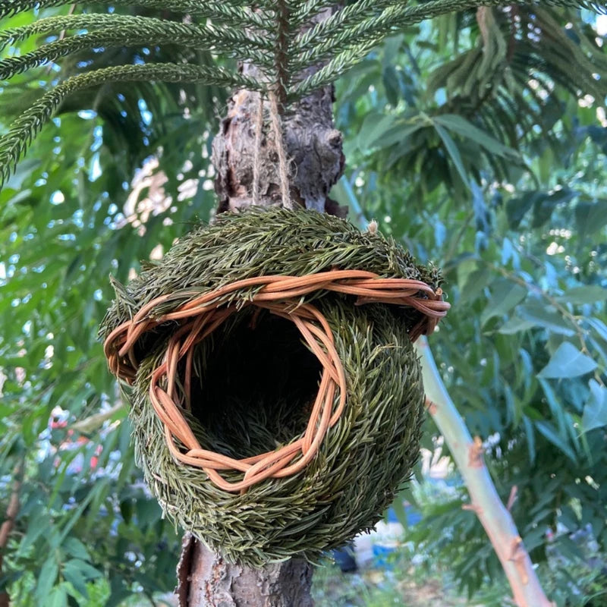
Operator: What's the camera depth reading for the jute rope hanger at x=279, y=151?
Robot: around 0.490 m
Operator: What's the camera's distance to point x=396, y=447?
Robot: around 0.442 m
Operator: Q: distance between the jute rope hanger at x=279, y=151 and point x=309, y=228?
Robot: around 0.063 m
